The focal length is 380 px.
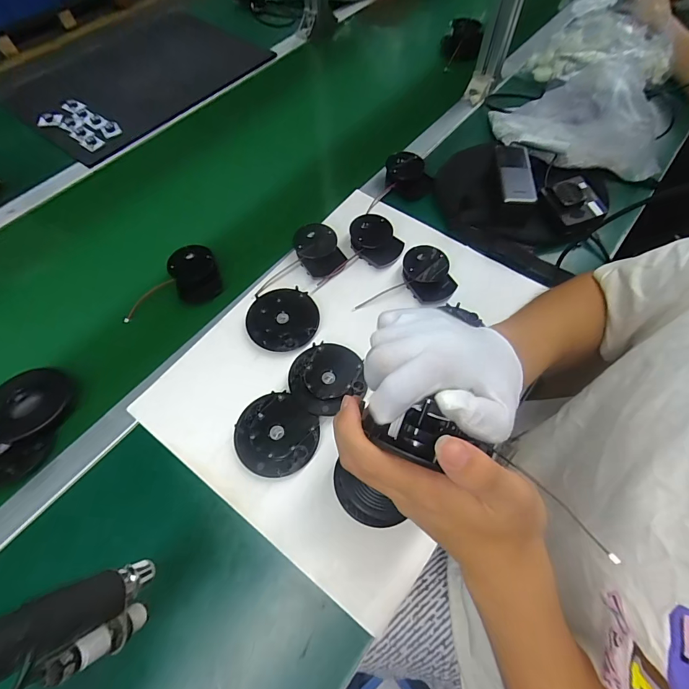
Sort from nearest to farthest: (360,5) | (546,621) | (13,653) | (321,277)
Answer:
1. (13,653)
2. (546,621)
3. (321,277)
4. (360,5)

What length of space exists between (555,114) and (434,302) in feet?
1.28

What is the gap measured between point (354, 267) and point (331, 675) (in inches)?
18.51

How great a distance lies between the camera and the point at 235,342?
490 mm

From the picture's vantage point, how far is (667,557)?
0.22m

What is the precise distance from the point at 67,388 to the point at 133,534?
19.7 cm

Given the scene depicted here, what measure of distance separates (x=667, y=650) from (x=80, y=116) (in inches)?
41.90

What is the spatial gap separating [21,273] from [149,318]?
48.3 centimetres

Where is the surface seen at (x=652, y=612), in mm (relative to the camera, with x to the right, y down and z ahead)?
(179, 156, 221)

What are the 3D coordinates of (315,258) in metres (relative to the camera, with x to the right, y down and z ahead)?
(-0.042, -0.122, 0.536)

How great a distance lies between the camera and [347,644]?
370mm

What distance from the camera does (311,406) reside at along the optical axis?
0.45 m

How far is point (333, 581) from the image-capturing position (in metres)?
0.38

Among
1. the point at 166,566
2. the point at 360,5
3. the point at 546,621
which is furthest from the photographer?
the point at 360,5

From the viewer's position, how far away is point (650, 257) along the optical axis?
358 millimetres

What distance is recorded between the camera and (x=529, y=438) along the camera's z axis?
0.42m

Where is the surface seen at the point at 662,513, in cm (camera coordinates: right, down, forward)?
(19.8, 10.5, 23.7)

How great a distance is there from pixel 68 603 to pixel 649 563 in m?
0.35

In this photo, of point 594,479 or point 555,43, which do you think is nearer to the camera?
point 594,479

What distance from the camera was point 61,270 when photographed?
81.5 centimetres

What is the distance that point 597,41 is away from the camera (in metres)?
0.77

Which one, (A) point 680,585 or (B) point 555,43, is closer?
(A) point 680,585

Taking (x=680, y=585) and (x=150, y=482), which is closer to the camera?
(x=680, y=585)
